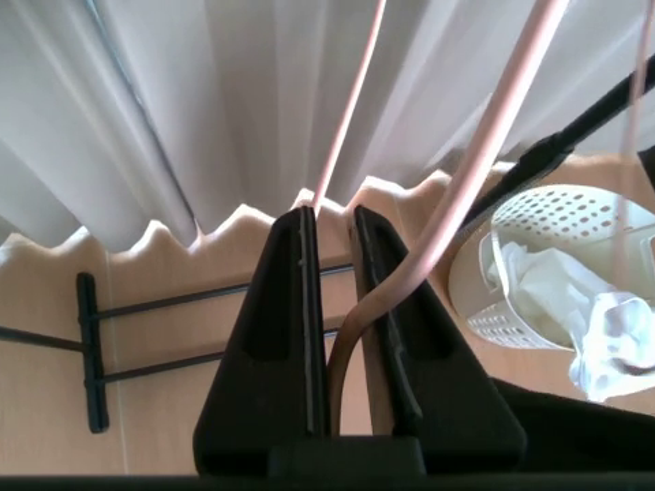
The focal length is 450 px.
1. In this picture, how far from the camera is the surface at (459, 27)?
74.5 centimetres
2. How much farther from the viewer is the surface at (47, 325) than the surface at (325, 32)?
45.1 centimetres
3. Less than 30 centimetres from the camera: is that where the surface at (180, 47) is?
nope
